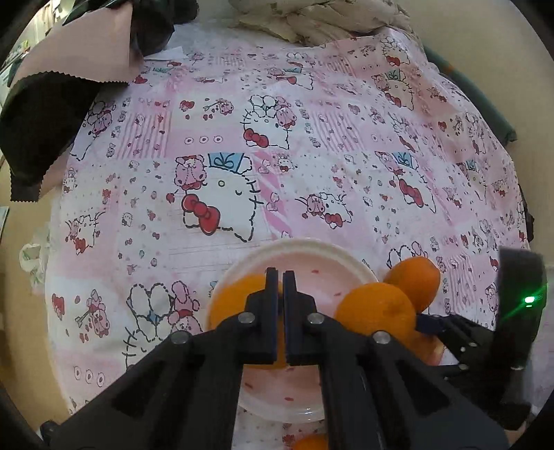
The direct distance between the pink plate near (350,266) and pixel (129,216) works out to 268mm.
The direct distance between pixel (283,240) and pixel (267,297) works out to 126mm.
The direct distance between pixel (122,321) and pixel (202,96) works out to 368mm.
